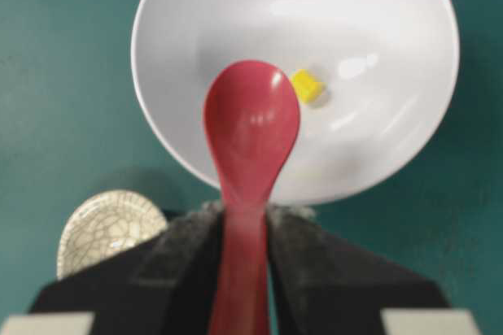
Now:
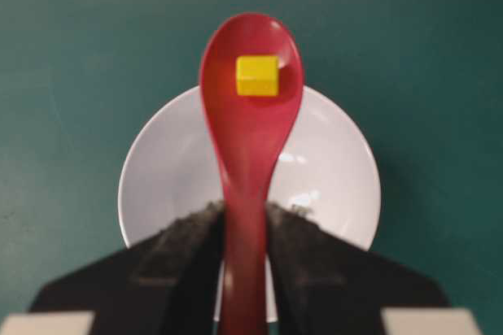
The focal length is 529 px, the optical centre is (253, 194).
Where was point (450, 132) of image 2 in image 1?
out of view
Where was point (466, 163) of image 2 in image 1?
out of view
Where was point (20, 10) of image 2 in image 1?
out of view
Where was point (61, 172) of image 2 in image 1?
[69, 12]
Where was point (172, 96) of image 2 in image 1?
out of view
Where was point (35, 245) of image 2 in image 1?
[37, 97]
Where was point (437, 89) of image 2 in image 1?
out of view
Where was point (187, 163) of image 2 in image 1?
[222, 10]
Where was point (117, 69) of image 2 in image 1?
out of view
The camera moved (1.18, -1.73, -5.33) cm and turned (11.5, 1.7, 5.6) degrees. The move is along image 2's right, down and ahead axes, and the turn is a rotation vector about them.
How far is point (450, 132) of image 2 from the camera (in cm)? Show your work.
Same point in image 1: out of view, so can't triangulate
Depth: about 38.1 cm
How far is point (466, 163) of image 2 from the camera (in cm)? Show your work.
Same point in image 1: out of view, so can't triangulate
Depth: about 37.4 cm
